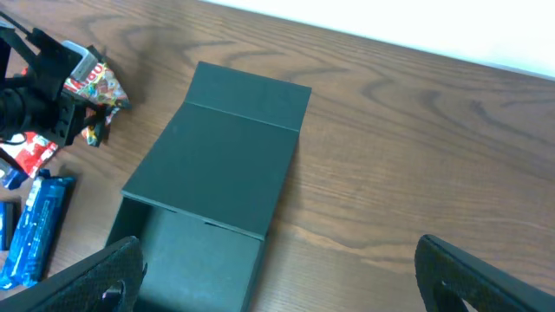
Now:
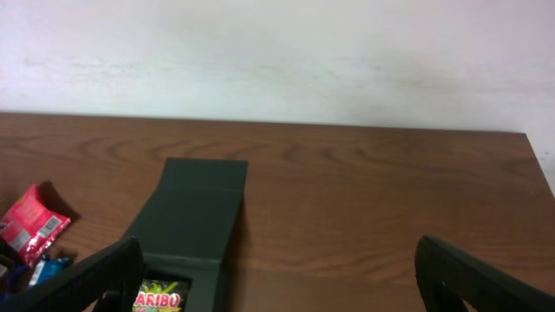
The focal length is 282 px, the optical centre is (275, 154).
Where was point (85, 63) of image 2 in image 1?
out of view
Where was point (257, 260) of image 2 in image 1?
[304, 229]
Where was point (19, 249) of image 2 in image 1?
[15, 155]
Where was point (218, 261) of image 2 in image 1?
[260, 237]
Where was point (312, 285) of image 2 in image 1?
[369, 275]
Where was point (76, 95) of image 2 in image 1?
out of view
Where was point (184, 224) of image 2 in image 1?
[216, 170]
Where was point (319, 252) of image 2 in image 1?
[387, 237]
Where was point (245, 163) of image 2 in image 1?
[308, 90]
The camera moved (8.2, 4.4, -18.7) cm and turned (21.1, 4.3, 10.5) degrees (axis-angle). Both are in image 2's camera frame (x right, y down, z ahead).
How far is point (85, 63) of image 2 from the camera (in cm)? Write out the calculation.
Same point in image 1: out of view, so can't triangulate
Estimated depth ≈ 65.6 cm
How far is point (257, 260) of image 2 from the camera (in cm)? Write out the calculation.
Same point in image 1: (304, 229)
Lens distortion: small
Without the rotation = (304, 229) rotated by (-21.1, -4.3, -10.5) degrees = (312, 351)
Disparity in y = 351 − 260 = 91 px
Pixels from centre = 351 − 154 = 197 px
Depth = (focal length × move down − pixels from centre × move ahead) / disparity = (282 × 4.4 − 197 × (-18.7)) / 91 = (1240.8 − (-3683.9)) / 91 = 4924.7 / 91 = 54.1 cm
